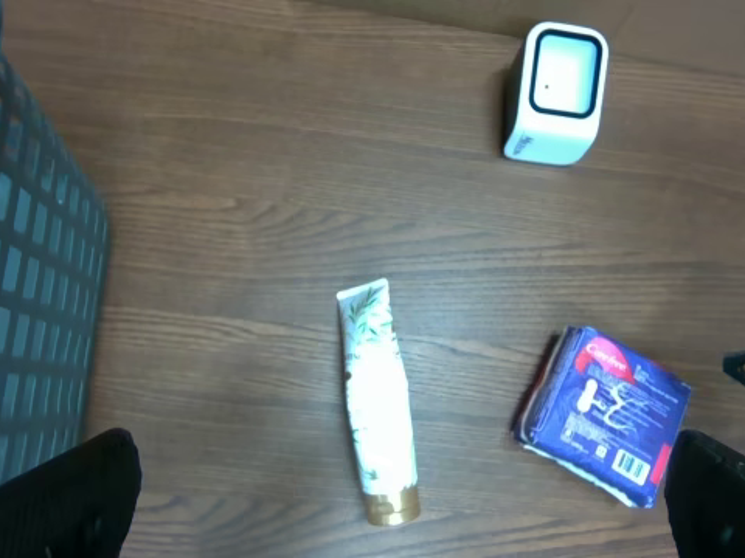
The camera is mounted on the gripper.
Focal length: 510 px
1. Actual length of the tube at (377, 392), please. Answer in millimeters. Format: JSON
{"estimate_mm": 209}
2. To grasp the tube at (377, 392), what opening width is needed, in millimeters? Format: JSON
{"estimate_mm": 52}
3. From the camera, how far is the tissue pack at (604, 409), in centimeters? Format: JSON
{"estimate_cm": 45.7}
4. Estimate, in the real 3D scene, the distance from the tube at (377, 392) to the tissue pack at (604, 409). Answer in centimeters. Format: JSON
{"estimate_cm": 20.7}
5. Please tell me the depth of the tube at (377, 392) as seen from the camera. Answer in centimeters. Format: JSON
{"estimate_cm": 44.0}
